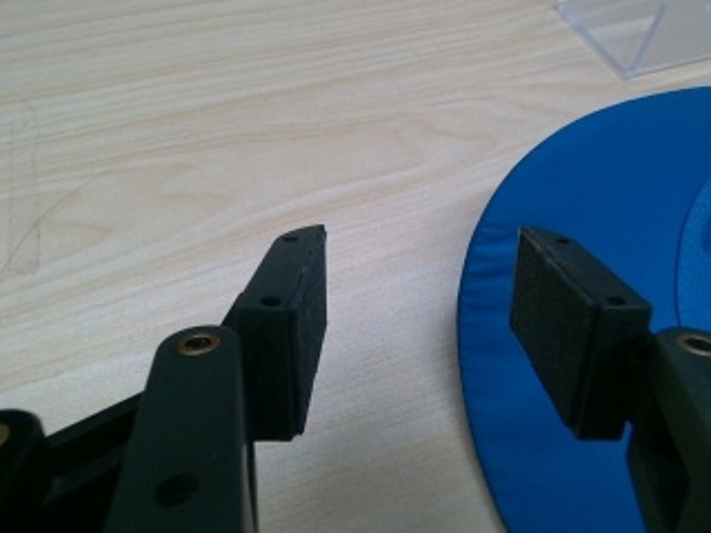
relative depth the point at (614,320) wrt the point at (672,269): -6.6 cm
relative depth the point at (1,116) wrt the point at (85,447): 13.9 cm
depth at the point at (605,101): 20.2 cm
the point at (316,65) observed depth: 21.9 cm
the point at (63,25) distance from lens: 24.1 cm
